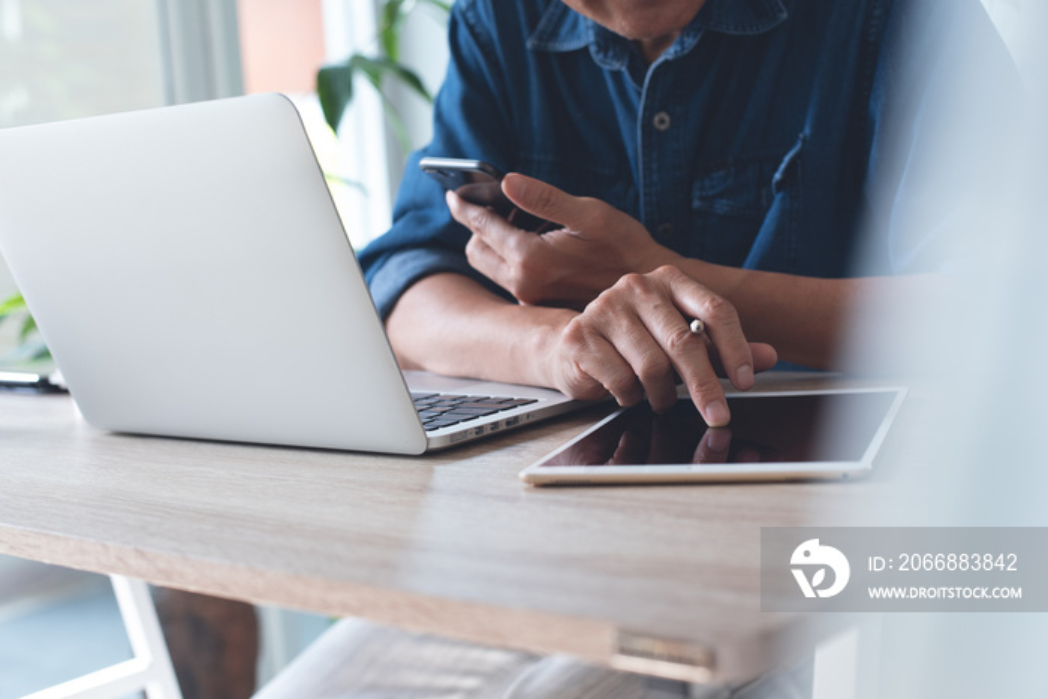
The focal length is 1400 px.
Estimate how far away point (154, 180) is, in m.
0.864
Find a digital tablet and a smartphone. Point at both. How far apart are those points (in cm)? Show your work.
Digital tablet: pixel (735, 445), depth ≈ 81.7 cm
Smartphone: pixel (481, 189), depth ≈ 108.9 cm
Gap in the image plane ≈ 23.9 cm
Depth gap = 108.9 - 81.7 = 27.2 cm
Straight-line distance = √(gap in the image plane² + depth gap²) = √(23.9² + 27.2²) = 36.2 cm
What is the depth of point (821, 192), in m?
1.353
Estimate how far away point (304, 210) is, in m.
0.819
